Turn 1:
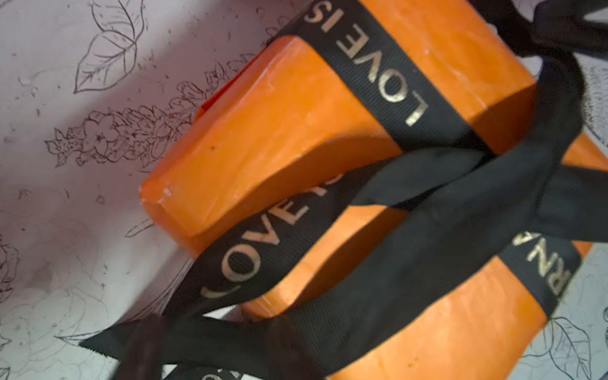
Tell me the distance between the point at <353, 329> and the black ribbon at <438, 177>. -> 5.2 centimetres
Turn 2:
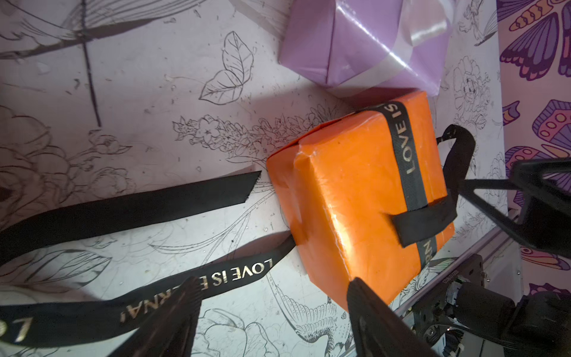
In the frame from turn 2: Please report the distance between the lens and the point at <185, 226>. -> 16.6 centimetres
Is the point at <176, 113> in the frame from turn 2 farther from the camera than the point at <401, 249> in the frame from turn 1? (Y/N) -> Y
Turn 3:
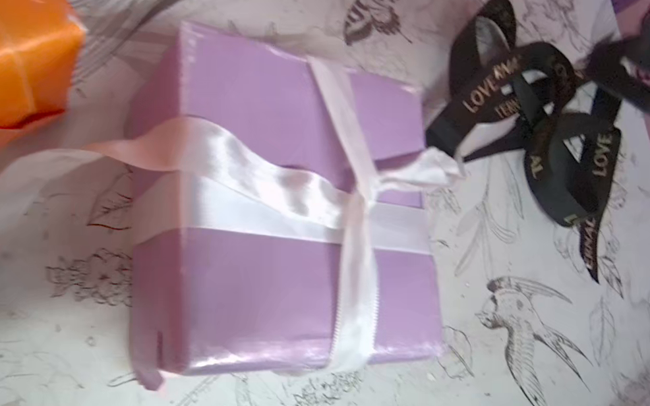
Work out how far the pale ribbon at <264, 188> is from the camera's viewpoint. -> 17.9 centimetres
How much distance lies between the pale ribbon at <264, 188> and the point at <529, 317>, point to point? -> 30.4 centimetres
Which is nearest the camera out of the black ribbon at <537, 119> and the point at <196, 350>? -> the point at <196, 350>
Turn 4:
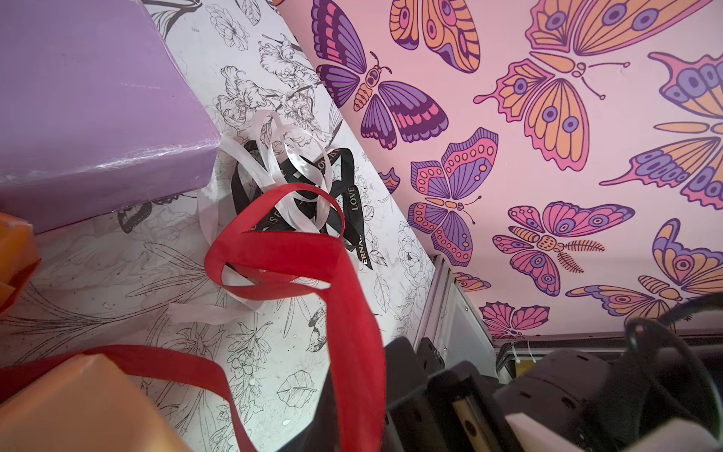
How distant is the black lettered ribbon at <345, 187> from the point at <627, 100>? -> 41.0 centimetres
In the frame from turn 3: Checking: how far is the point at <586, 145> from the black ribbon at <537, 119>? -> 6.3 centimetres
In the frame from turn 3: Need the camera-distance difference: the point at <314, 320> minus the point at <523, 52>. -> -25.4 centimetres
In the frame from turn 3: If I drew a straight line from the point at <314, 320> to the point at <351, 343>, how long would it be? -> 2.0 centimetres
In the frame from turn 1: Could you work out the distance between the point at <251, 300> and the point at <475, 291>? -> 7.7 centimetres
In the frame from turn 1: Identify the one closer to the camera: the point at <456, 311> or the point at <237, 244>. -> the point at <237, 244>
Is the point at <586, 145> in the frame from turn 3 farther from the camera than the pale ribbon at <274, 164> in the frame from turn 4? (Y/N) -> Y
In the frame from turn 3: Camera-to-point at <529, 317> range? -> 39.8 centimetres
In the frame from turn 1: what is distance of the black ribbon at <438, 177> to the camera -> 12.5 centimetres
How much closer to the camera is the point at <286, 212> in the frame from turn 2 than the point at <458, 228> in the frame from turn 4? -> 37.1 centimetres
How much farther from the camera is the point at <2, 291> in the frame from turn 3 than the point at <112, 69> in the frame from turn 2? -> 3.5 centimetres
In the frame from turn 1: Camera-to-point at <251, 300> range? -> 10.8 centimetres
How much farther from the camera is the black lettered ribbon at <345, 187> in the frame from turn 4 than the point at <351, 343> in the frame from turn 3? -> 23.4 centimetres
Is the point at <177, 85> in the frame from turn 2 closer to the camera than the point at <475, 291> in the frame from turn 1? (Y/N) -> N
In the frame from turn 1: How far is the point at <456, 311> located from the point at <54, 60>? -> 20.2 centimetres
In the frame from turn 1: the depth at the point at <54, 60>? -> 15.2 centimetres
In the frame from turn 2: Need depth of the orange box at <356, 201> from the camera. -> 13.9 centimetres
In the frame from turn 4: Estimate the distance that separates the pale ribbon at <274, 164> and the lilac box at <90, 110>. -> 18.2 centimetres
